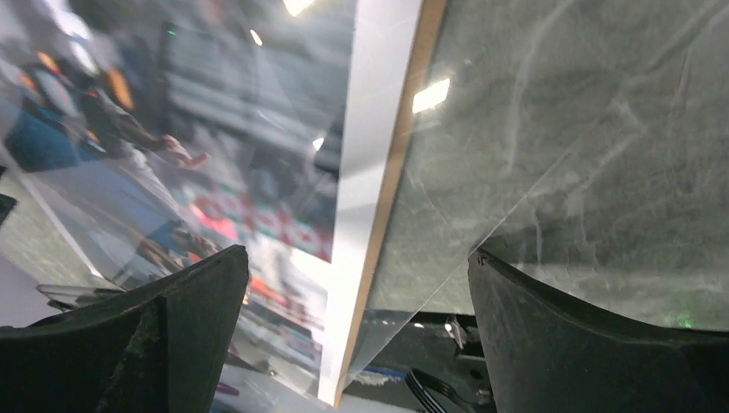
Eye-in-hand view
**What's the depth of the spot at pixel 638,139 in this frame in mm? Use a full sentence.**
As far as I can tell, the spot at pixel 638,139 is 94 millimeters from the camera.

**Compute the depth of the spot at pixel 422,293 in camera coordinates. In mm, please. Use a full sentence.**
From the viewpoint of this photo, the spot at pixel 422,293 is 178 millimeters away.

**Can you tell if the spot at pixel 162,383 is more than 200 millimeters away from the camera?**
no

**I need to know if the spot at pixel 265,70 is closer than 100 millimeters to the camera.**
no

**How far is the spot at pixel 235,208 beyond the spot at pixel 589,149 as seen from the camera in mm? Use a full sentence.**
Subtracting the depth of the spot at pixel 589,149 from that of the spot at pixel 235,208 gives 89 millimeters.

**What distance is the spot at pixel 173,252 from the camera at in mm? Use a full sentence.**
The z-distance from the camera to the spot at pixel 173,252 is 269 millimeters.

